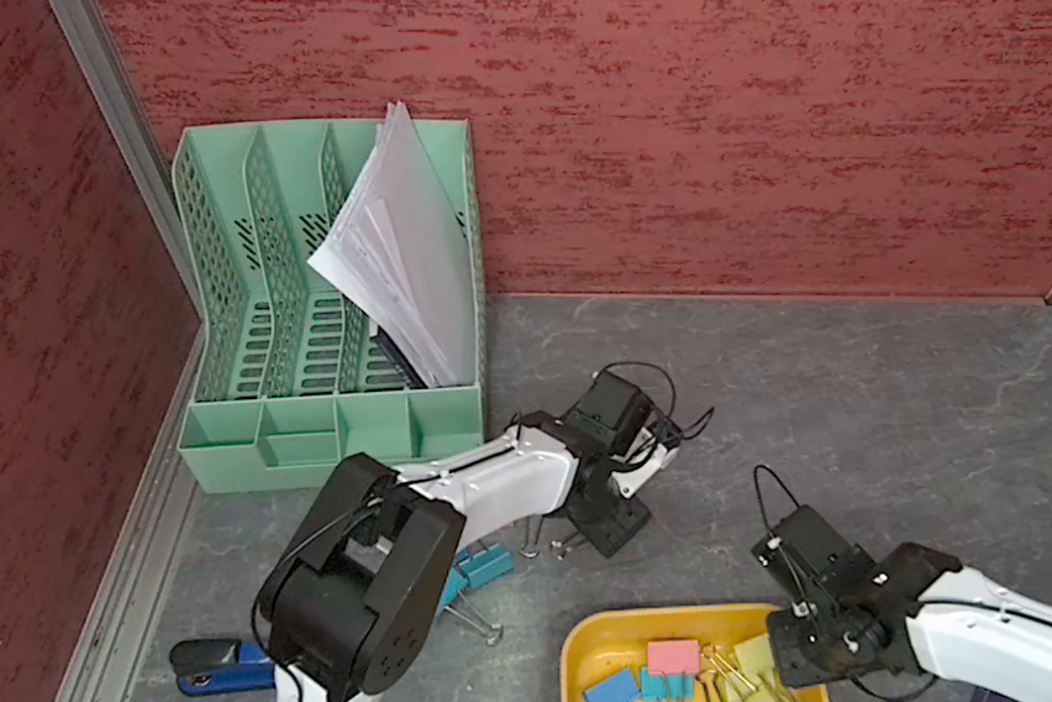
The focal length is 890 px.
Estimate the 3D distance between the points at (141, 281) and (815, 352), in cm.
85.7
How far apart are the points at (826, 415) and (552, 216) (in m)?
0.432
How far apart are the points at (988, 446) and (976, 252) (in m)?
0.285
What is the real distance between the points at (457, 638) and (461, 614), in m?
0.024
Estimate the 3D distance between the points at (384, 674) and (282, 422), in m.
0.548
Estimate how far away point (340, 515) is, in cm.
56.6
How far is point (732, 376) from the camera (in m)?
1.157
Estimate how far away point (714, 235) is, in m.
1.188
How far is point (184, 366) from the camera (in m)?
1.210
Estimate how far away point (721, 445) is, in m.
1.084
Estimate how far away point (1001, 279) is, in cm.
125.7
